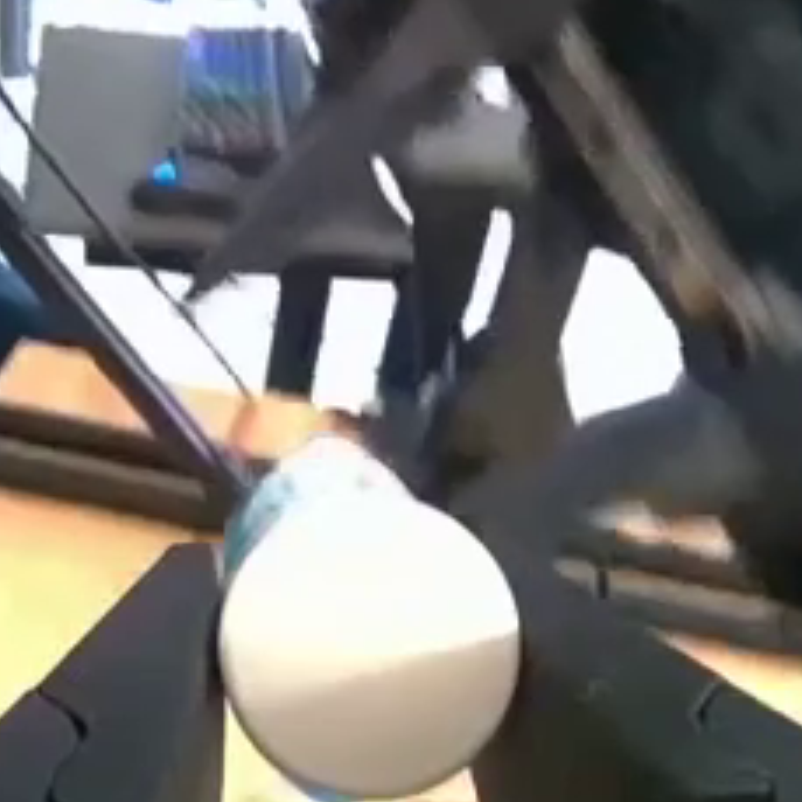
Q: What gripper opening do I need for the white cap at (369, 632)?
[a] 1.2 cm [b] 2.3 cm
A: b
